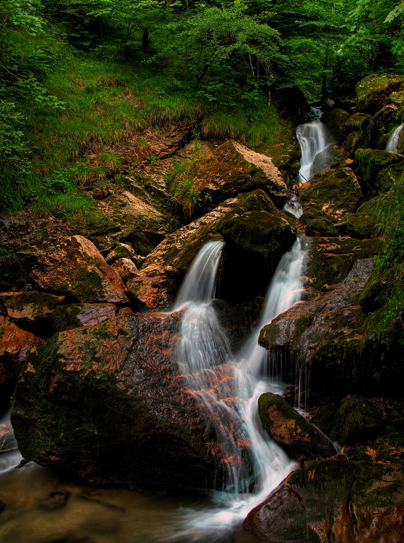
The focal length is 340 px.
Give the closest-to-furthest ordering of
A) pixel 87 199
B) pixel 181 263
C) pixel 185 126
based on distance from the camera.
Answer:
pixel 181 263 < pixel 87 199 < pixel 185 126

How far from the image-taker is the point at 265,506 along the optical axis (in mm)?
3160

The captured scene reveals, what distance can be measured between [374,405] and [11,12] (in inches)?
403

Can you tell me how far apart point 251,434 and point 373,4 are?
4.48m

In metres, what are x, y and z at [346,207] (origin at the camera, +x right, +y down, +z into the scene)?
(3.48, -1.55, 8.32)

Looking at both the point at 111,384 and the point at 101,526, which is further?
the point at 111,384

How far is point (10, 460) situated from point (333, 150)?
11.8 m

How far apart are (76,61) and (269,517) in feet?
44.6

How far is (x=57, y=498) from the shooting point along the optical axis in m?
3.64

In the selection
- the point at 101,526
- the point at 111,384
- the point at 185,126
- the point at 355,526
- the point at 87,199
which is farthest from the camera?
the point at 185,126

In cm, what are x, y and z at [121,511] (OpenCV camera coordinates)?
(-80, 239, 344)

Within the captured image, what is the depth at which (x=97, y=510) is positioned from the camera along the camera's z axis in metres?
3.45

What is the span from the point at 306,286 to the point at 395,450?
3.16 metres

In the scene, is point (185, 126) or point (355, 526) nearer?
point (355, 526)

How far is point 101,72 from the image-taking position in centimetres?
1162

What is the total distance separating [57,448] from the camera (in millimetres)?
3789

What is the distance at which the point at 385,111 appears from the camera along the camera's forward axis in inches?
390

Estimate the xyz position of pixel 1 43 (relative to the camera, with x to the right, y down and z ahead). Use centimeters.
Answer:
(-523, -596, 902)

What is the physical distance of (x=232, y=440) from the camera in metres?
3.96

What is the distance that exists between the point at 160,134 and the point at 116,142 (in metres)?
1.47

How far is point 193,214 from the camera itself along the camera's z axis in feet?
29.3

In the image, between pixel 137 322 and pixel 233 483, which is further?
pixel 137 322

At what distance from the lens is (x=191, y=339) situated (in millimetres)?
5191
